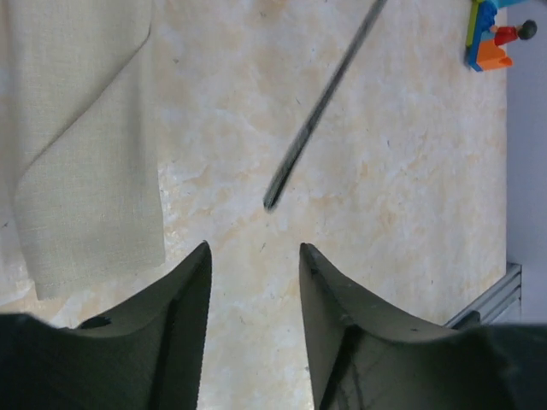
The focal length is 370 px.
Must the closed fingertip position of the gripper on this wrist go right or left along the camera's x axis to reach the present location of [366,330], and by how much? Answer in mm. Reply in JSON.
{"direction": "right", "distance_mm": 24}

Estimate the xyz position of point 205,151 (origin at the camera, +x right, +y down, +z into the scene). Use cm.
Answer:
(-5.6, -4.4, 30.2)

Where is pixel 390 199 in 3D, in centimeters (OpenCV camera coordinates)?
(14.8, -0.7, 47.7)

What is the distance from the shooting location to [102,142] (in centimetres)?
22.2

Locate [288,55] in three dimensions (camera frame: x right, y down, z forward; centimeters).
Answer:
(1.4, -14.2, 35.1)

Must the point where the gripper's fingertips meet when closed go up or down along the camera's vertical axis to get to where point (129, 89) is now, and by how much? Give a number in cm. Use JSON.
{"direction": "up", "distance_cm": 9.3}

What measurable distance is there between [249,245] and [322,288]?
245 millimetres

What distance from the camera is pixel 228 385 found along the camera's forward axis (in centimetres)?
33.6

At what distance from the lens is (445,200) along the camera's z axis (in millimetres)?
570

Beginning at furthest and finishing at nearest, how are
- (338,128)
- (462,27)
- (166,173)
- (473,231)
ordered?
(473,231) → (462,27) → (338,128) → (166,173)

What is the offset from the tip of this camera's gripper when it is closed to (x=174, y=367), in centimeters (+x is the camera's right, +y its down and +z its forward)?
(-1.3, 1.4, -7.5)

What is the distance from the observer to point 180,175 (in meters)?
0.29

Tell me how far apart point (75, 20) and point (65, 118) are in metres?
0.06

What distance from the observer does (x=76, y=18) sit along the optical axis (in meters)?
0.21

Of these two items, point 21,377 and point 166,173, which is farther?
point 166,173

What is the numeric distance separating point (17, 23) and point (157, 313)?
0.20 metres

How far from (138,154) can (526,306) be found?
2.911 ft

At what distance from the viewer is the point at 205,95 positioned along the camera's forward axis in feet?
0.98

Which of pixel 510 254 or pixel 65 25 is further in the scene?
pixel 510 254

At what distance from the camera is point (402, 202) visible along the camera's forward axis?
0.49m

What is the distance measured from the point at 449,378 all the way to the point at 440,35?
1.931ft

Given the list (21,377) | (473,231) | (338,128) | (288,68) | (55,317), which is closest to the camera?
(21,377)

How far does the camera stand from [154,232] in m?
0.25

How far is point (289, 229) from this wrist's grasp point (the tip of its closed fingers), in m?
0.22

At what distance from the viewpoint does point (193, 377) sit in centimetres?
9.9

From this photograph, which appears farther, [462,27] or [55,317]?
[462,27]

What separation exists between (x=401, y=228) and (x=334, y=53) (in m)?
0.24
